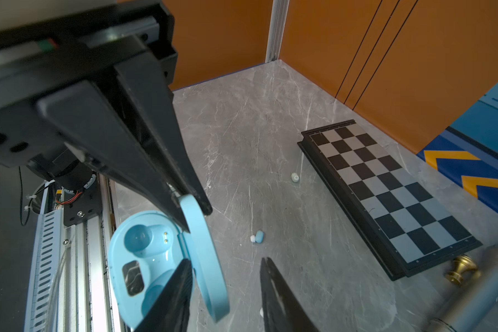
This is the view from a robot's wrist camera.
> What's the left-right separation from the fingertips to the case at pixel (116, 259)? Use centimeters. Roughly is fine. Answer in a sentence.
The off-center distance of the case at pixel (116, 259) from the gripper centerline is 6cm to the left.
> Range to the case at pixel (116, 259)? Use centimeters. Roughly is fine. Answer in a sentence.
Seen from the camera, the case at pixel (116, 259) lies at a depth of 10cm.
